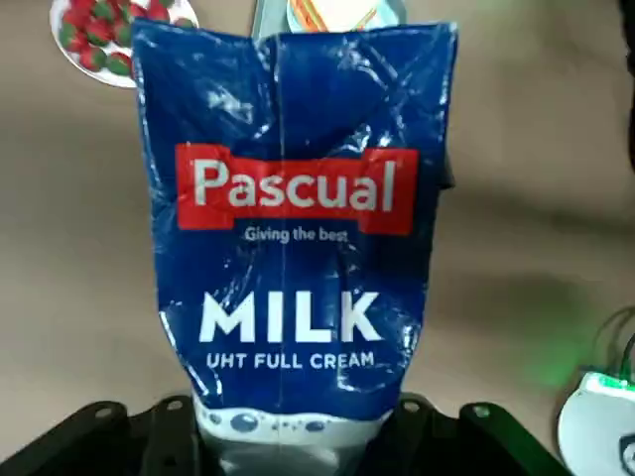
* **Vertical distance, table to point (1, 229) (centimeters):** 0.0
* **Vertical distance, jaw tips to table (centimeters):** 36.7
